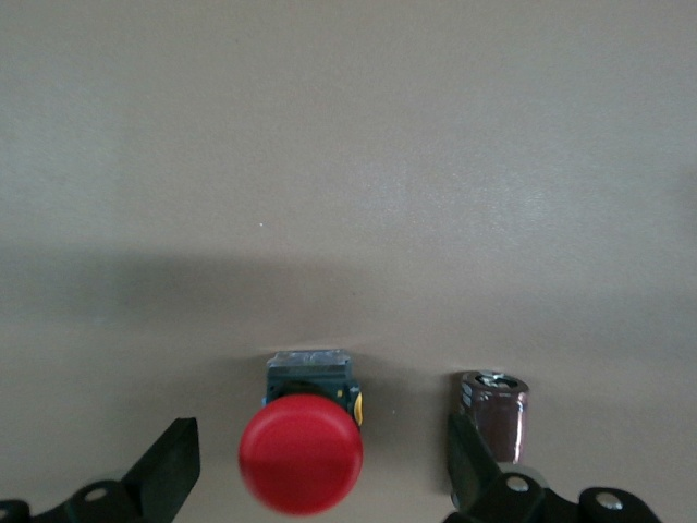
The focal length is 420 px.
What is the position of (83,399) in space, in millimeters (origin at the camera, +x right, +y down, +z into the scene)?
(-126, 62, 196)

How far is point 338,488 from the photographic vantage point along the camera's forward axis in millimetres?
130

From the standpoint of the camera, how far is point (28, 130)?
187 mm

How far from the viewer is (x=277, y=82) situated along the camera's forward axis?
19.2 cm

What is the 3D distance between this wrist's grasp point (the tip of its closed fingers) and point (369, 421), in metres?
0.047

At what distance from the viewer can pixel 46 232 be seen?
0.191 m

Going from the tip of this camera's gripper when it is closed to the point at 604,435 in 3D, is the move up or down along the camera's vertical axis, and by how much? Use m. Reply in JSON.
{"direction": "down", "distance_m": 0.023}

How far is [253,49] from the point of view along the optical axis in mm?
190

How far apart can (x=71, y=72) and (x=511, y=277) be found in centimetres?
22.3

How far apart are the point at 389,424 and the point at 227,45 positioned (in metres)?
0.193

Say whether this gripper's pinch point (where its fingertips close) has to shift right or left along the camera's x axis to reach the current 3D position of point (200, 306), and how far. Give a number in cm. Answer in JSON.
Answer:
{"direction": "left", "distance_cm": 6.0}

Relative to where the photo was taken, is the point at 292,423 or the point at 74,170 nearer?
the point at 292,423

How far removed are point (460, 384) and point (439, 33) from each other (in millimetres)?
166

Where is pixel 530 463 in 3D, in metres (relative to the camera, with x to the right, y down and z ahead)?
(0.090, 0.099, 0.211)

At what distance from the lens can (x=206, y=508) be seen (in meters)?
0.203

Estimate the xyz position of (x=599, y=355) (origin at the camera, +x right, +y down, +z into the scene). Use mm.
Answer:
(123, 45, 209)

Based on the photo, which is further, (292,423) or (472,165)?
(472,165)

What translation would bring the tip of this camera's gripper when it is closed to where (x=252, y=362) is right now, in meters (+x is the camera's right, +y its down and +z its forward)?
(-0.037, -0.017, 0.035)

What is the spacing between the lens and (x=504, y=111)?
198mm

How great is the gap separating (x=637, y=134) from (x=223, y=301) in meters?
0.213

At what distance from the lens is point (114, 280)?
194 mm

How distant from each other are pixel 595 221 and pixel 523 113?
63mm

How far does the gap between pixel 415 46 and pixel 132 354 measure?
0.195 metres

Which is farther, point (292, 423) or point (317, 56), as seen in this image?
point (317, 56)

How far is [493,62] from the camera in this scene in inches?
7.72
